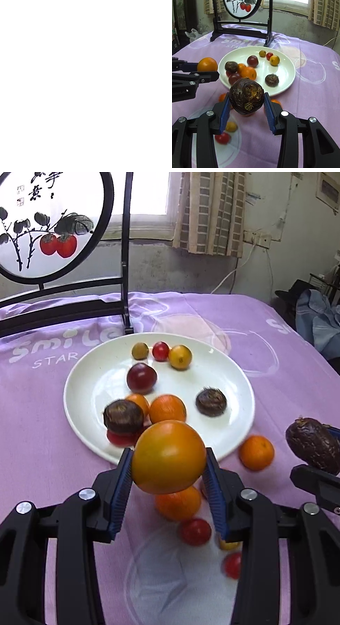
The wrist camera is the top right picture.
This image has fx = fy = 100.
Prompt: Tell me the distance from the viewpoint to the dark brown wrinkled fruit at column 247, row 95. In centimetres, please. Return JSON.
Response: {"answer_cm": 10.1}

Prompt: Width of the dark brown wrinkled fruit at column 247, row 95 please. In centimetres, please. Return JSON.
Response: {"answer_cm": 4.1}

